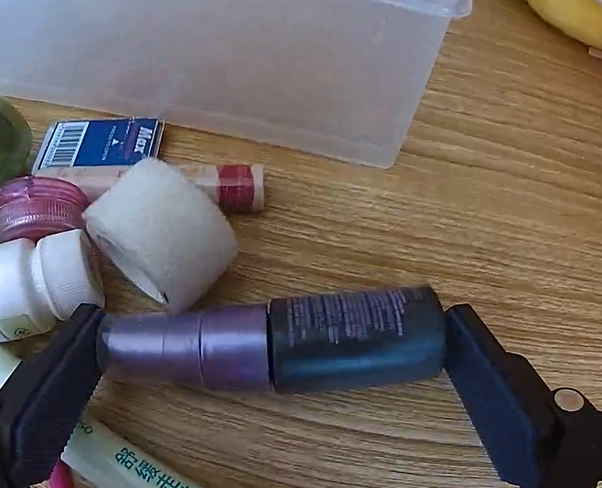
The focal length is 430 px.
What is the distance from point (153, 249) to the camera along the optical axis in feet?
0.32

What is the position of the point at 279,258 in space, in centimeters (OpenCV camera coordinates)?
(-0.7, 0.5, 13.8)

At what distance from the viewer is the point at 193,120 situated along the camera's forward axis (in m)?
0.15

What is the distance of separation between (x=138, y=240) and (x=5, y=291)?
0.04 meters

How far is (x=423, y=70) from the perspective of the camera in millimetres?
112

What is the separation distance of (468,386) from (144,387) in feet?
0.28

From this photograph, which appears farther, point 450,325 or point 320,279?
point 320,279

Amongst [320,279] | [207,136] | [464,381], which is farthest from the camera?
[207,136]

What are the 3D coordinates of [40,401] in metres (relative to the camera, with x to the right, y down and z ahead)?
(-0.050, 0.032, 0.069)

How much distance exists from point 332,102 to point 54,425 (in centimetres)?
11.9

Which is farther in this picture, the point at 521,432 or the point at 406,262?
the point at 406,262

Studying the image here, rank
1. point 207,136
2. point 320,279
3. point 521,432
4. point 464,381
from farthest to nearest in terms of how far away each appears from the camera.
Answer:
1. point 207,136
2. point 320,279
3. point 464,381
4. point 521,432

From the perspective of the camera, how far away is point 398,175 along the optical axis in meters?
0.16

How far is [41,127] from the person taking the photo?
0.528 ft

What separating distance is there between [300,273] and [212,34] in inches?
3.09

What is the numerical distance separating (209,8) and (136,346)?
93mm

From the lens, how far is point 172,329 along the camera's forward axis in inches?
3.92

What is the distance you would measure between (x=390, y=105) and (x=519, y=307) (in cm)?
8.0

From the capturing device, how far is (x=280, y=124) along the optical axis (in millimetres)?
146

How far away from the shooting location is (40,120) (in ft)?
0.53

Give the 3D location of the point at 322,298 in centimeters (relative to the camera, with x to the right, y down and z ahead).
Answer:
(0.5, 1.3, 10.5)

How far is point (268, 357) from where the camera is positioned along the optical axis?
0.320 feet

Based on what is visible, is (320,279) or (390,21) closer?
(390,21)
